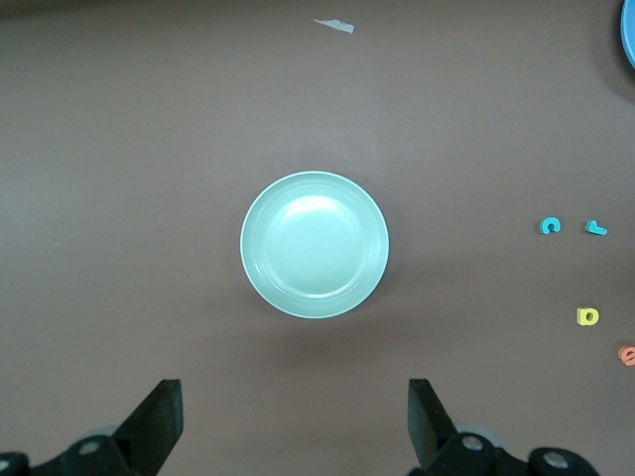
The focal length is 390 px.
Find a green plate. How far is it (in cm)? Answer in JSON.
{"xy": [314, 237], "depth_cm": 52.8}
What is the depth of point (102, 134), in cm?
53.4
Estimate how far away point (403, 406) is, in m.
0.553
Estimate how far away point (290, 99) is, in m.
0.522
